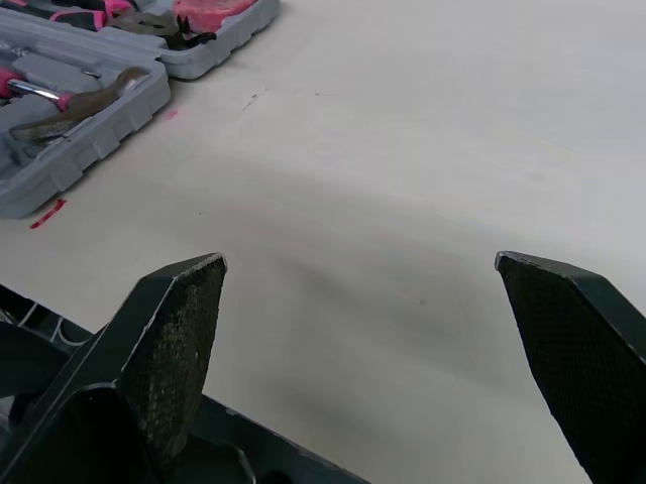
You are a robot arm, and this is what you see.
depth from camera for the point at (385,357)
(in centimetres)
13.7 cm.
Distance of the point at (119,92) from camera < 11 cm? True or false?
False.
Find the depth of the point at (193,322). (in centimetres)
7.8 cm.
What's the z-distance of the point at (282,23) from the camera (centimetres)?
29.4 cm.
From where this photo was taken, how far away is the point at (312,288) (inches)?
6.2 in.
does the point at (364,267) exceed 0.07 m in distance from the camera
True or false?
True.
